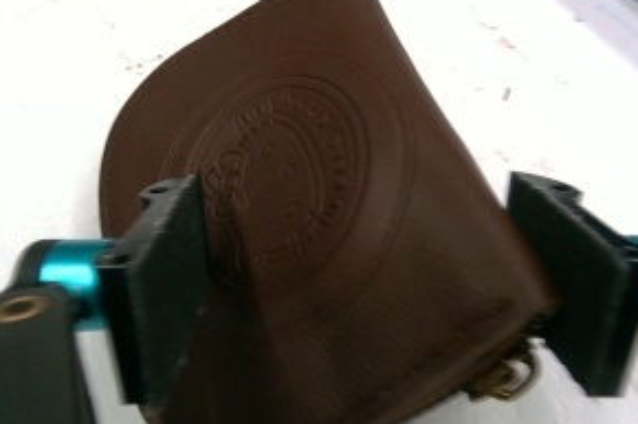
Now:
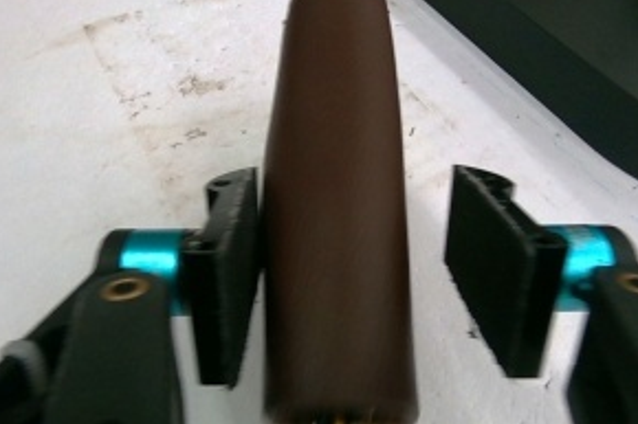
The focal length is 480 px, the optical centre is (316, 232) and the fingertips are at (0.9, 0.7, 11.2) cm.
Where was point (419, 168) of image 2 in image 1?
[515, 144]
